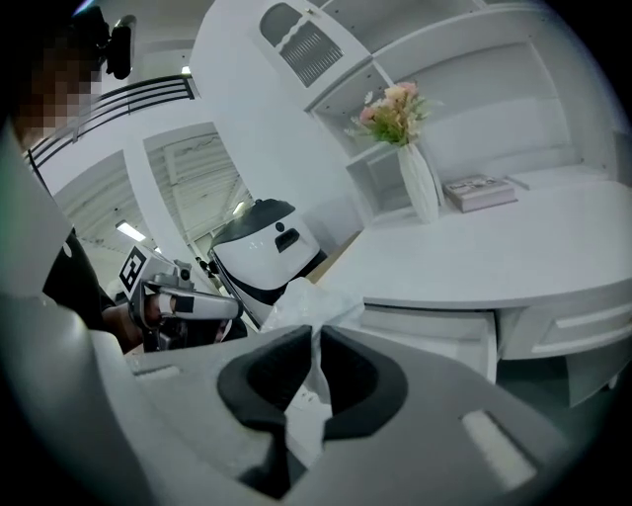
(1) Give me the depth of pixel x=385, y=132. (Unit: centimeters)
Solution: 28.7
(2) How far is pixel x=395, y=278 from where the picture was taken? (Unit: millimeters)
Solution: 264
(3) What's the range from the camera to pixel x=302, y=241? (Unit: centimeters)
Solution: 88.4
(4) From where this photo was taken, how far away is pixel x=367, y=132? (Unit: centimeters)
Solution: 31.7
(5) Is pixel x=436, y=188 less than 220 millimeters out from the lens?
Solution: no
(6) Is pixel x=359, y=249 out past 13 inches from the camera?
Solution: yes
